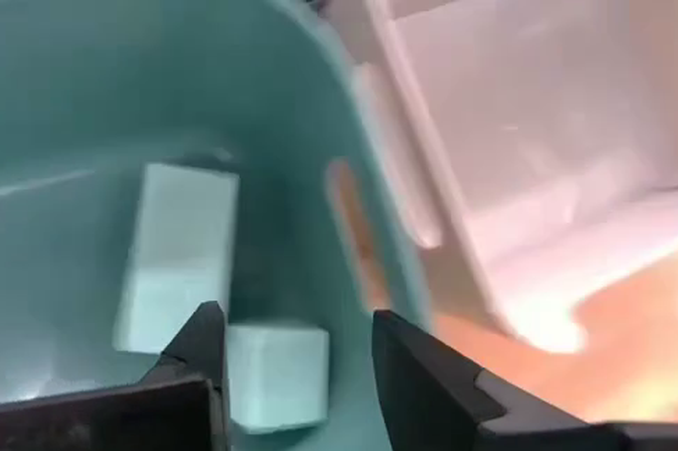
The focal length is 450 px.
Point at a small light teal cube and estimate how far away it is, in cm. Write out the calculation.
Pixel: (277, 376)
Opposite edges: (277, 322), (277, 430)
Size in pixels = 430 - 322 = 108 px
Physical size ~ 3.5 cm
Distance from the camera = focal length * physical size / size in pixels = 450 * 3.5 / 108 = 14.6 cm
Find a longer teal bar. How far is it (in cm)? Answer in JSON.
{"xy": [177, 258], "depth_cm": 14.5}
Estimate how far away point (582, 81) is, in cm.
22.3
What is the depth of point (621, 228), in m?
0.203
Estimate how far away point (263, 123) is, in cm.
15.2
